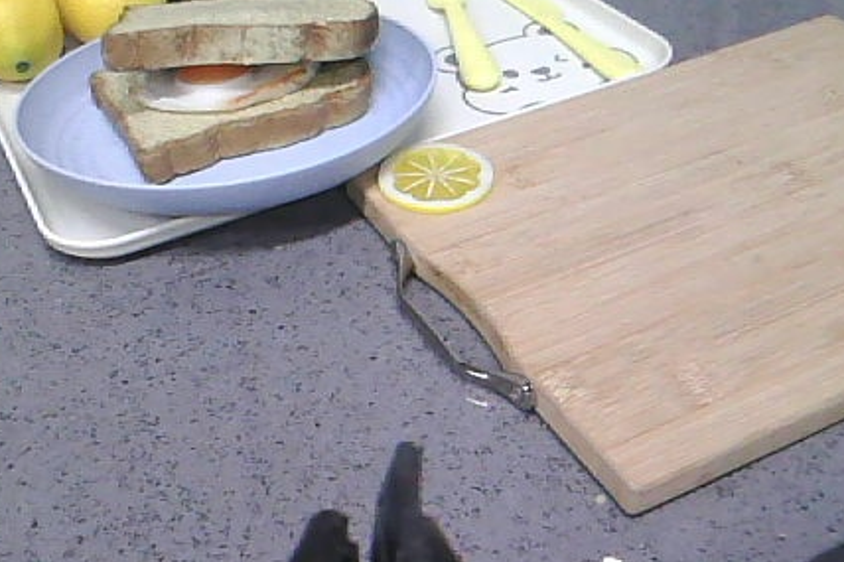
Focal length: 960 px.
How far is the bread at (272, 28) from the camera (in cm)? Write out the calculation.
True size ≈ 13.8 cm
Edge pixels: (104, 35), (378, 25)
Size in the image = sqrt((378 - 104)^2 + (35 - 25)^2) = 274 px
Distance from the camera = focal length * true size / size in the image = 960 * 13.8 / 274 = 48.4 cm
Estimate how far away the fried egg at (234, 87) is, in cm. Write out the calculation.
True size ≈ 8.5 cm
Edge pixels: (142, 91), (304, 85)
Size in the image = sqrt((304 - 142)^2 + (91 - 85)^2) = 162 px
Distance from the camera = focal length * true size / size in the image = 960 * 8.5 / 162 = 50.4 cm
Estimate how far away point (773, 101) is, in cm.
52.0
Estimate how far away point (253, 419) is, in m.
0.392
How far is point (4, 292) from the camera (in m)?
0.456
